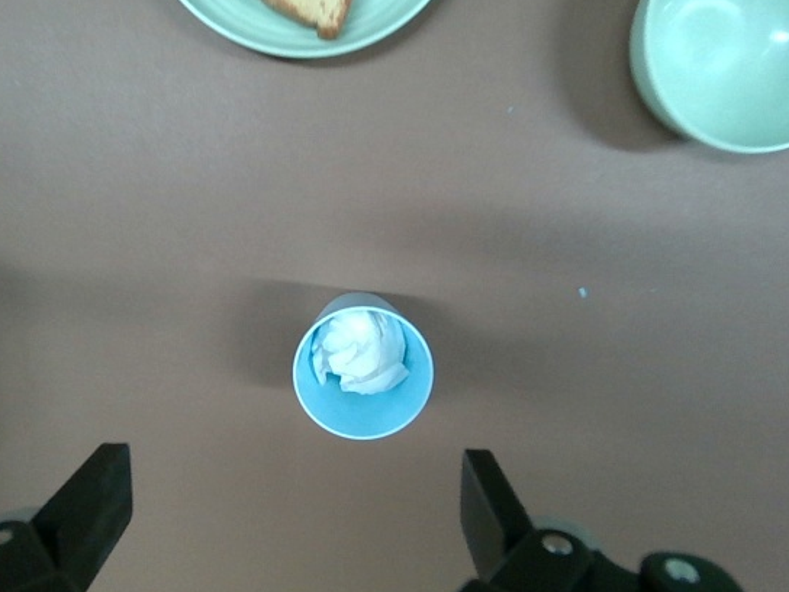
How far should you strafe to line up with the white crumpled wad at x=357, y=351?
right 26 millimetres
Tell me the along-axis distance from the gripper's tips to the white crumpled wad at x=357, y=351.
184 millimetres
